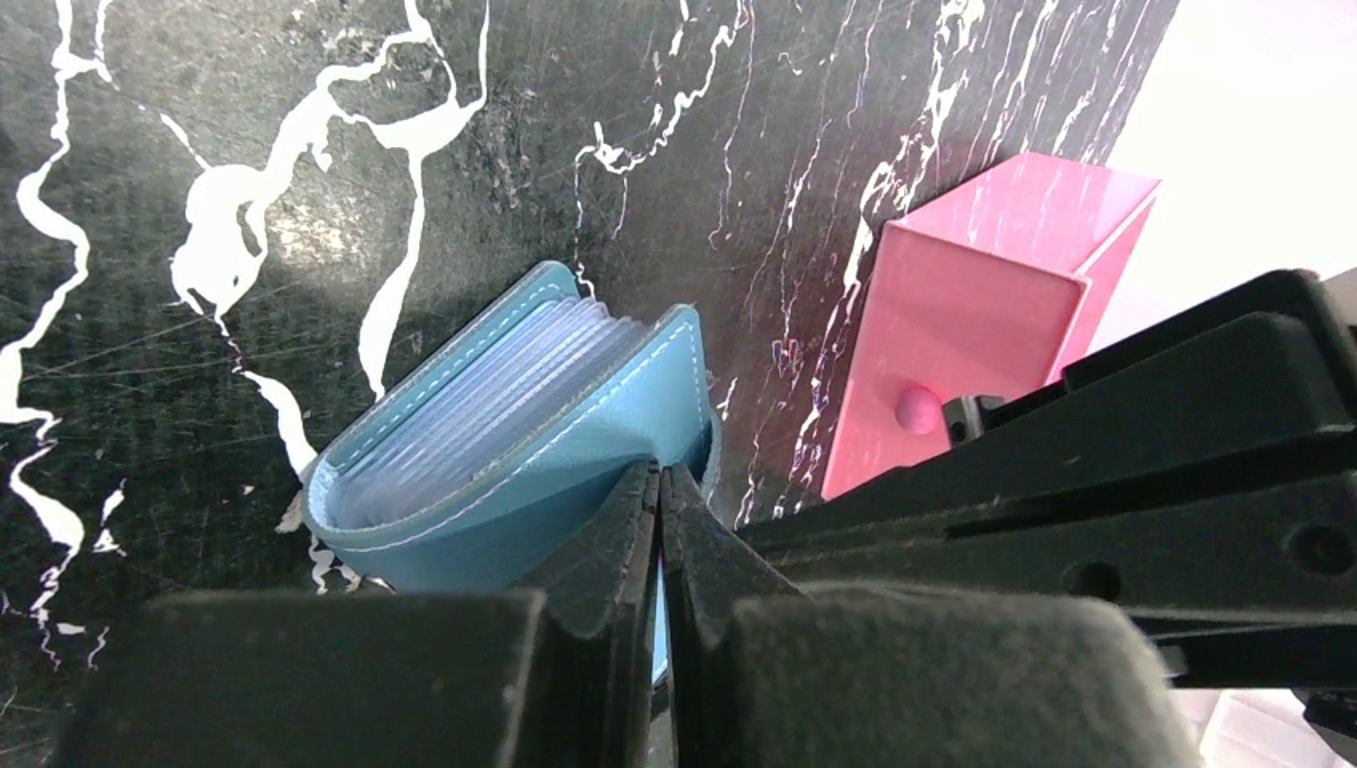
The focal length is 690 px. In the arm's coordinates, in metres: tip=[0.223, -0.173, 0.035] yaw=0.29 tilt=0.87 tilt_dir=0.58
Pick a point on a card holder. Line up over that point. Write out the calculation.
Card holder: pixel (468, 472)
Where the gripper would land: (561, 414)
Error right in the image ≈ -0.038 m
Error up in the image ≈ 0.021 m (measured parallel to the ground, though from here the point appears below the landing spot)
Image right, in the arm's axes = (cos(yaw), sin(yaw)) = (cos(0.29), sin(0.29)) = (0.958, 0.286)
Image up, in the arm's axes = (-sin(yaw), cos(yaw)) = (-0.286, 0.958)
Move = error right × image right + error up × image up = -0.038 × (0.958, 0.286) + 0.021 × (-0.286, 0.958) = (-0.042, 0.009) m
Goal = tip + move = (0.223, -0.173) + (-0.042, 0.009) = (0.181, -0.164) m
Distance to move = √((-0.042)² + 0.009²) = 0.043 m
Lined up already (within 0.02 m)? 0.043 ≥ 0.02, so no
